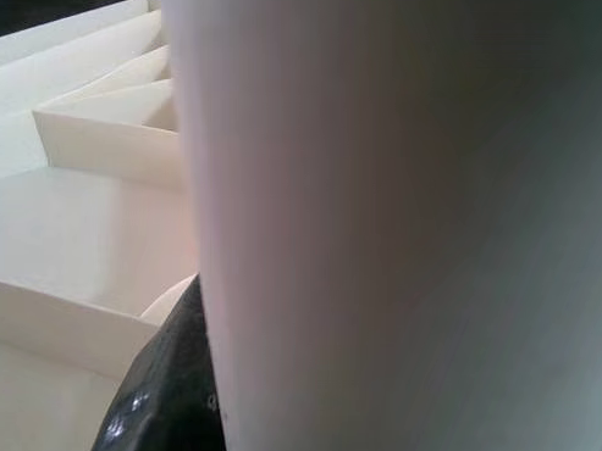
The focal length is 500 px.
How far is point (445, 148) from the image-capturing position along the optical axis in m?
0.042

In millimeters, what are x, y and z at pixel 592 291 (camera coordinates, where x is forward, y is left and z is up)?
(49, -30, -7)

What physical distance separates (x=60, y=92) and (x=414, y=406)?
0.298m

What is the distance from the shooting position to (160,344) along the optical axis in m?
0.068

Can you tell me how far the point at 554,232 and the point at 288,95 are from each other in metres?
0.028

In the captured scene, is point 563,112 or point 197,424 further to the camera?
point 197,424

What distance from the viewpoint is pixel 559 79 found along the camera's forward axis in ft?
0.129

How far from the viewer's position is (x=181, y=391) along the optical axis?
61 mm

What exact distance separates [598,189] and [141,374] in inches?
2.23

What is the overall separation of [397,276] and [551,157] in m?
0.017

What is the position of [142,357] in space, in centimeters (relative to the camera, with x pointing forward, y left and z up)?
(6.9, 2.2, -1.8)

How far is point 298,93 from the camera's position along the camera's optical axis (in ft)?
0.145

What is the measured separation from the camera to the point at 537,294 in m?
0.048

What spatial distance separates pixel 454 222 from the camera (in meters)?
0.045

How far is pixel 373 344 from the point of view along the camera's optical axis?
2.03 inches

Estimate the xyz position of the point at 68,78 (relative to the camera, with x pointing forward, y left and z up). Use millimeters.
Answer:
(308, 144, 92)

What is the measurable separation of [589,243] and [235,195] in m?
0.036

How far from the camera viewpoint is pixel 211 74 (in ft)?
0.163

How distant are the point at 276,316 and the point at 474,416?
2.5 cm
